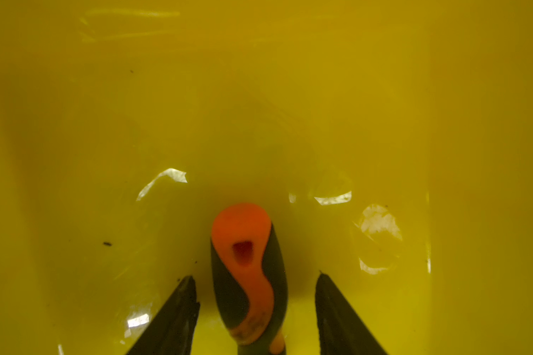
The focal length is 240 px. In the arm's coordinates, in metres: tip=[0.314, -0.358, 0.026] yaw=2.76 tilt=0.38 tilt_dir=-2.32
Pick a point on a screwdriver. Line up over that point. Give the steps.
Screwdriver: at (248, 265)
Going straight down, the gripper lands at: (256, 293)
Gap right in the image: about -0.005 m
Gap up in the image: about 0.022 m
Image right, in the arm's axes = (cos(yaw), sin(yaw)) = (cos(2.76), sin(2.76)) = (-0.928, 0.372)
Image up, in the arm's axes = (-sin(yaw), cos(yaw)) = (-0.372, -0.928)
Move = gap right * image right + gap up * image up = -0.005 * (-0.928, 0.372) + 0.022 * (-0.372, -0.928) = (-0.004, -0.022) m
Target = tip + move = (0.314, -0.358) + (-0.004, -0.022) = (0.310, -0.380) m
Distance to move = sqrt((-0.004)^2 + (-0.022)^2) = 0.022 m
Lined up already (within 0.02 m)? 0.022 >= 0.02, so no
